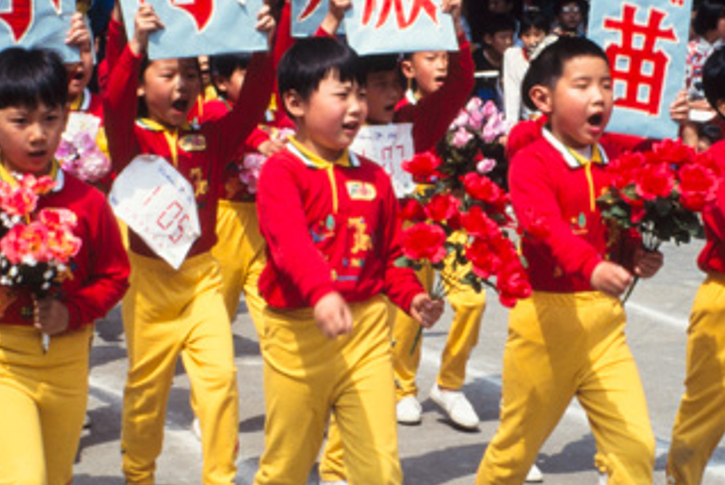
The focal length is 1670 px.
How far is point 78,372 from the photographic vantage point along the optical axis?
17.1ft

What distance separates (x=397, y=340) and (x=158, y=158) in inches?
70.9

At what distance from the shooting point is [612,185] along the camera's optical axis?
18.2ft

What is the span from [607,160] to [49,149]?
1997mm

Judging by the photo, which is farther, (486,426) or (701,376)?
(486,426)

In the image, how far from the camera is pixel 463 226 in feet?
17.1

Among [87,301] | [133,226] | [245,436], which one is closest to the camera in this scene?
[87,301]

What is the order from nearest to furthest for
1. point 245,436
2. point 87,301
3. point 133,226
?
point 87,301 < point 133,226 < point 245,436

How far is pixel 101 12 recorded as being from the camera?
1531 centimetres

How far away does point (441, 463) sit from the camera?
7.31 m

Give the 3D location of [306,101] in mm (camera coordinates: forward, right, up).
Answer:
(5444, -182, 460)

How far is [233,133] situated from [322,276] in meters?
1.75

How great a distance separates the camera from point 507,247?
5121mm

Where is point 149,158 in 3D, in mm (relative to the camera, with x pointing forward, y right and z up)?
(6225, -792, 313)

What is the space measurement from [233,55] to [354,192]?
277 centimetres

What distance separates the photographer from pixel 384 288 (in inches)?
213

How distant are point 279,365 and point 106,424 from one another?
2831 mm

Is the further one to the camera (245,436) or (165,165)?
(245,436)

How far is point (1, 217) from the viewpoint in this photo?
4.91 metres

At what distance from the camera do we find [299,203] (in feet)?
17.3

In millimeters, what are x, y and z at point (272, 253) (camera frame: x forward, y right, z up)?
(5293, -284, -36)

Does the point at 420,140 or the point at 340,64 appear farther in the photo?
the point at 420,140

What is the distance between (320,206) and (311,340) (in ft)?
1.41
